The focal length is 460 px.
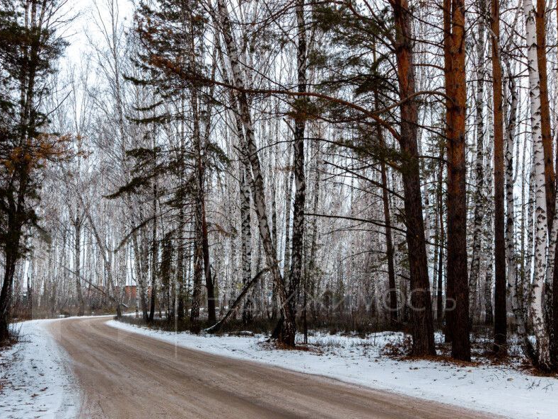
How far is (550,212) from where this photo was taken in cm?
1101

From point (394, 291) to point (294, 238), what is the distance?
8.52m

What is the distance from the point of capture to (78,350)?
12871mm

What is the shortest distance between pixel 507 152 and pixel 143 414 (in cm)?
1208

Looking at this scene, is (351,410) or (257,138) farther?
(257,138)

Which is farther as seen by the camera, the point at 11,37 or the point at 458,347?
the point at 458,347

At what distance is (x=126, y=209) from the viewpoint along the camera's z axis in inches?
1274

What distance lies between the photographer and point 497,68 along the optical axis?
1123 cm

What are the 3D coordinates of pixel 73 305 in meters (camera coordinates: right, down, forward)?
(-22.53, 10.52, 49.39)

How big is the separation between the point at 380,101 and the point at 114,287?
113 ft

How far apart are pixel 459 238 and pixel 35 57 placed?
342 inches

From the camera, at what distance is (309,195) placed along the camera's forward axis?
2463cm

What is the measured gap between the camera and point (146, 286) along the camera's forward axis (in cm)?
2626

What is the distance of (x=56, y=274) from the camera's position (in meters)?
44.5

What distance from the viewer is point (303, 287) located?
17716 millimetres

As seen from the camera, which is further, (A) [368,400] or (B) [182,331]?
(B) [182,331]

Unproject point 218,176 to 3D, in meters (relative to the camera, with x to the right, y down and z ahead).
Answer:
(-2.56, -1.39, 19.44)

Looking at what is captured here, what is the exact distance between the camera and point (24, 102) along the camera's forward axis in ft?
49.1

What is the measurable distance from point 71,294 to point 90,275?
971 cm

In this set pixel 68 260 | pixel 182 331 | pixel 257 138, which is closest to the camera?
pixel 182 331

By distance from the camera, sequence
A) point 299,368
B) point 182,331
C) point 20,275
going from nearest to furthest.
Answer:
point 299,368
point 182,331
point 20,275

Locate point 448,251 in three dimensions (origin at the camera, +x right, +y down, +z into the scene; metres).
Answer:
(3.71, 0.92, 10.52)

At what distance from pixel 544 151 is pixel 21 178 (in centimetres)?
1311
